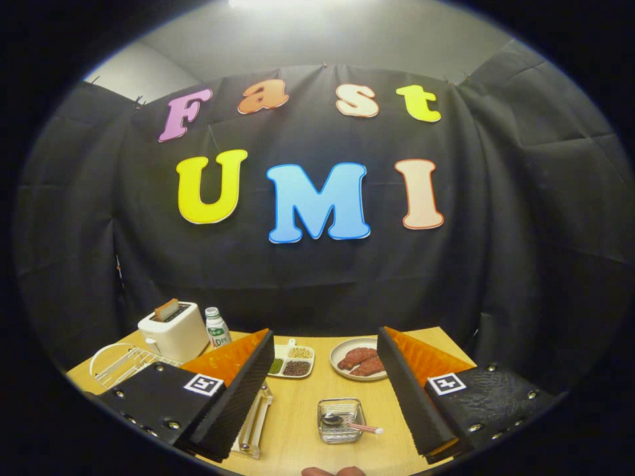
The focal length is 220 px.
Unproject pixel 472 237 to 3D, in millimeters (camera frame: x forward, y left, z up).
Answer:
(700, -610, 12)

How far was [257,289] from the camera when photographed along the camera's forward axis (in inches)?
29.02

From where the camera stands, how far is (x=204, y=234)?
2.407 feet

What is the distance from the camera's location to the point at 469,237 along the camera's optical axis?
0.705 m

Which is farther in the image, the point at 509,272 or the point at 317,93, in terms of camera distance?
the point at 317,93

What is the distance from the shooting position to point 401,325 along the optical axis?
73.5 cm

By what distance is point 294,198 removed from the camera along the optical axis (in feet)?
2.399

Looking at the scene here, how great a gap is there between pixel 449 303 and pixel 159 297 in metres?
1.236

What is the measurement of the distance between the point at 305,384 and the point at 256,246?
0.525 m

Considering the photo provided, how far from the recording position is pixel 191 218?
0.731 metres

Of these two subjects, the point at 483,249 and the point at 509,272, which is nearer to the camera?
the point at 509,272

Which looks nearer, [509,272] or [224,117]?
[509,272]

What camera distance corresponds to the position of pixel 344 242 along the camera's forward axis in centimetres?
73.6

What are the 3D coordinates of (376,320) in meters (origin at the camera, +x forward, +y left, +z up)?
(0.738, -0.217, -0.357)

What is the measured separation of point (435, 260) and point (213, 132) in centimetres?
106.2

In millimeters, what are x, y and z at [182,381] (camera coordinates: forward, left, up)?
(57, 59, -68)

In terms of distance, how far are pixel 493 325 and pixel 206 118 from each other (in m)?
1.581

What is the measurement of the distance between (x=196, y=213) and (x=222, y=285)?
12.83 inches

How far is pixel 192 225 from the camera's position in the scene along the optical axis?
0.732 meters

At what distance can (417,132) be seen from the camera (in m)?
0.724

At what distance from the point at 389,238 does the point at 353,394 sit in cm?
57.8
